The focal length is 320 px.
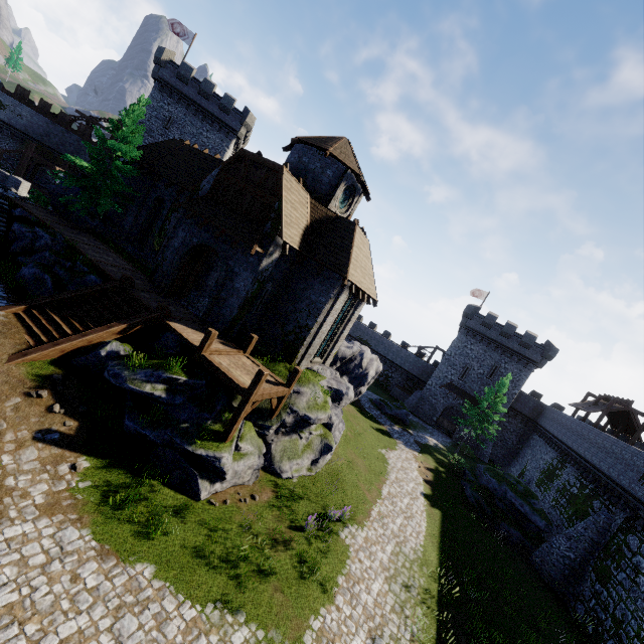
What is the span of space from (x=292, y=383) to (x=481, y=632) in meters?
12.7

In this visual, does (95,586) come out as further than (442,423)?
No

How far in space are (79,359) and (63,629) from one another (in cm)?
801

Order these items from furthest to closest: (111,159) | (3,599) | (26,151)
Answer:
1. (26,151)
2. (111,159)
3. (3,599)

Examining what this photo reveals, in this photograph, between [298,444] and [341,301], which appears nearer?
[298,444]

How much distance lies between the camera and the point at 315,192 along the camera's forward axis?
1947 centimetres

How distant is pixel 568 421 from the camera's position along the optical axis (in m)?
33.1

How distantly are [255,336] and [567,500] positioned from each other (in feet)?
93.8

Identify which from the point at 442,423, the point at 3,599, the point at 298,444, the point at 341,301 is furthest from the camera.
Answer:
the point at 442,423

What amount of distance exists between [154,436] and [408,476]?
18.9 meters

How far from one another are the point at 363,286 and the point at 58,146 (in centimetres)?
4078

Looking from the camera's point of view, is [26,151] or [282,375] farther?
[26,151]

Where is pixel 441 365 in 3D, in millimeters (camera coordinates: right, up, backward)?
(16733, -6143, -45188)

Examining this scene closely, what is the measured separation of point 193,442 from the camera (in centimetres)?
1179

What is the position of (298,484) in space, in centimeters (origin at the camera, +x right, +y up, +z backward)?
(-115, -790, -1566)

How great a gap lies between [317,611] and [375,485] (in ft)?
33.3

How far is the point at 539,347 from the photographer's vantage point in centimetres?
4053

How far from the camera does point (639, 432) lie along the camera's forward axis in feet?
93.5

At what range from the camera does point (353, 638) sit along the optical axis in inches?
396

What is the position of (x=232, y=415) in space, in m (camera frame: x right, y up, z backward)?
(-3.44, -3.60, -12.45)

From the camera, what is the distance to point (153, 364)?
40.3 ft

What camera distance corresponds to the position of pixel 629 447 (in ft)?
71.8

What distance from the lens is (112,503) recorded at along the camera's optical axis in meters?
9.84
